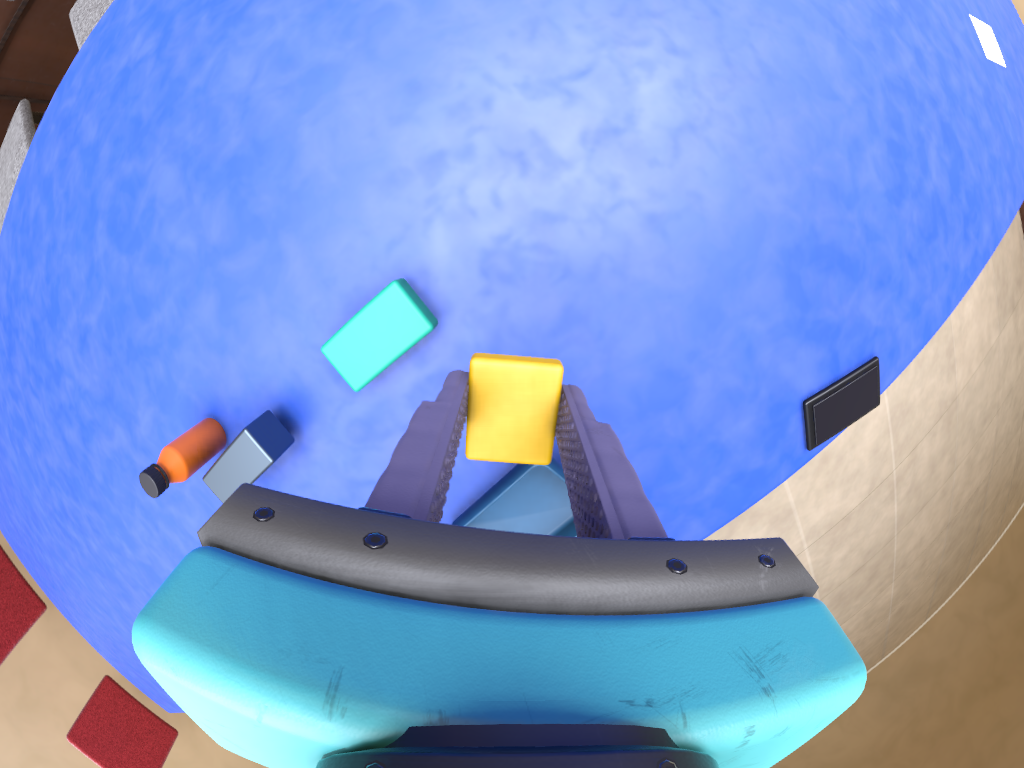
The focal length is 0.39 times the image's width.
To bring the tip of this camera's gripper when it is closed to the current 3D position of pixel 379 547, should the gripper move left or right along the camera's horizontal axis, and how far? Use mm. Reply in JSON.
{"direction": "left", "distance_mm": 24}

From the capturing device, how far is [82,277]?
29.6cm

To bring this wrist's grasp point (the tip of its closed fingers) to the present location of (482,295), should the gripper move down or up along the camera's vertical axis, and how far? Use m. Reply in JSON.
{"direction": "up", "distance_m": 0.080}

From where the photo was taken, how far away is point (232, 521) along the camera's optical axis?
0.062 meters

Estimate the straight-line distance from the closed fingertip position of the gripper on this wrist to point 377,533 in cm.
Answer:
14.3

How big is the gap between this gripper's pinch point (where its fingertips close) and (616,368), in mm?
163

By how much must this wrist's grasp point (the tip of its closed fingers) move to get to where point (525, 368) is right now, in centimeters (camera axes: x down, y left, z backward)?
(-1.5, -0.6, 2.0)

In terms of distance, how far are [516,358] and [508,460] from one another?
5.3 cm

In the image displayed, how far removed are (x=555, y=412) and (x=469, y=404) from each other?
4.2cm

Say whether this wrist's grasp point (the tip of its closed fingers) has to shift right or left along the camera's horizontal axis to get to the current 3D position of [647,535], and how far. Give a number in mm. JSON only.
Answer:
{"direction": "right", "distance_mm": 34}

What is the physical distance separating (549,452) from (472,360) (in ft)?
0.201

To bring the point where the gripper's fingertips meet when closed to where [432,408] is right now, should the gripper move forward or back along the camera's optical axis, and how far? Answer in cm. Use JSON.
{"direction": "back", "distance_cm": 5.5}

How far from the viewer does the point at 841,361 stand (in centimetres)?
33.9

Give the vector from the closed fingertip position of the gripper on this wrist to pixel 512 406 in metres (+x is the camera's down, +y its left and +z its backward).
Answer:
(0.003, 0.000, 0.014)

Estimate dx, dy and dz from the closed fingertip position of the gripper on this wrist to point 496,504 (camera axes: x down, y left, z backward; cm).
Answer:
(11.0, 1.6, -17.5)

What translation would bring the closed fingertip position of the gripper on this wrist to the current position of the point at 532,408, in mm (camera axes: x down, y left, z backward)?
(4, -9, 13)

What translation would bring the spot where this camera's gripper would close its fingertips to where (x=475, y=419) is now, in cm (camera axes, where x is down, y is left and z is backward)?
(0.9, 1.8, 1.1)

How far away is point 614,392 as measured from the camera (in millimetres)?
349

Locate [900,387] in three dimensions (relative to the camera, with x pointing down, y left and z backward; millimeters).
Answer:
(15, -1636, -1140)

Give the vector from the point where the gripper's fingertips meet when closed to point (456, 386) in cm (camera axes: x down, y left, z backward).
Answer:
(-0.7, 2.5, 2.8)
